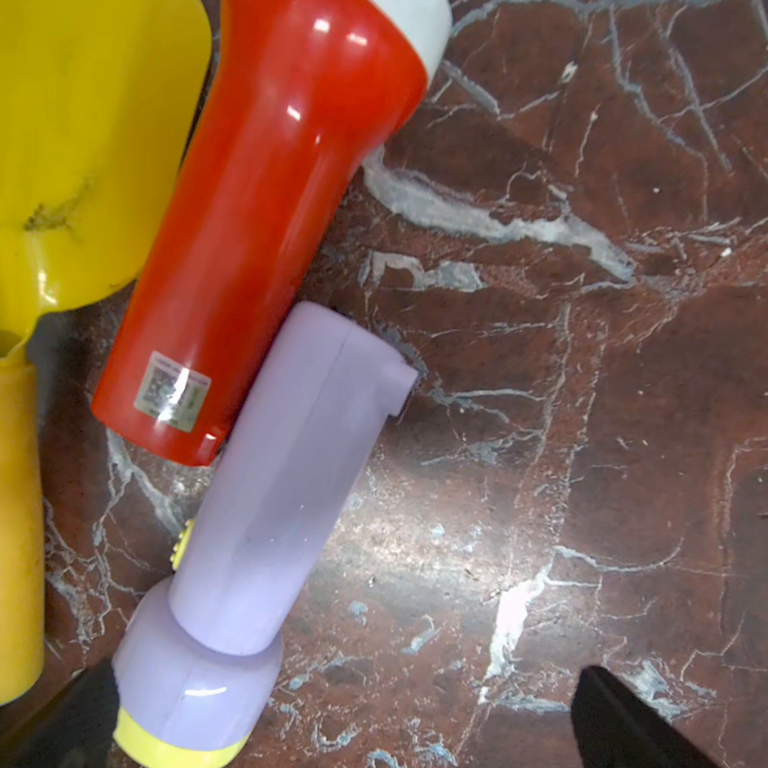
To be level with the yellow scoop at x=60, y=85, the gripper must still advance 7.3 centimetres.
The lateral correction needed for the yellow scoop at x=60, y=85 is to the left.
Looking through the wrist camera, the vertical separation between the gripper's forward line and the yellow scoop at x=60, y=85 is 10.2 centimetres up.
